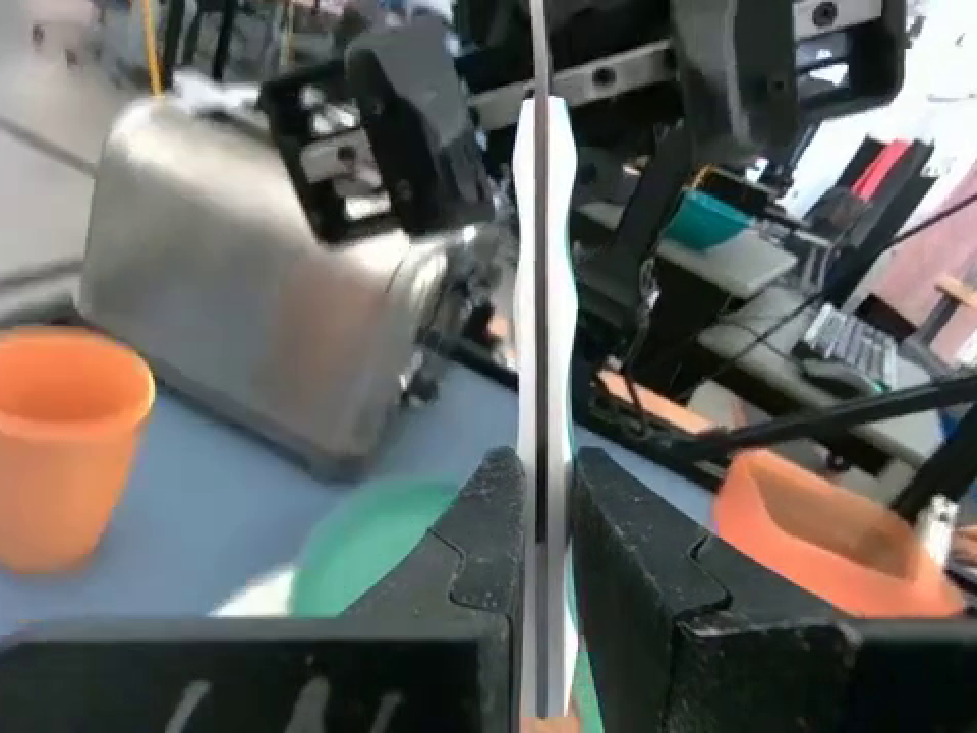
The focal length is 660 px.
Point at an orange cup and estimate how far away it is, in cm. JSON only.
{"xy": [53, 442], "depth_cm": 27.5}
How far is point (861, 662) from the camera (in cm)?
3.5
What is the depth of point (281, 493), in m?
0.441
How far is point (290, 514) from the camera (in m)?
0.429
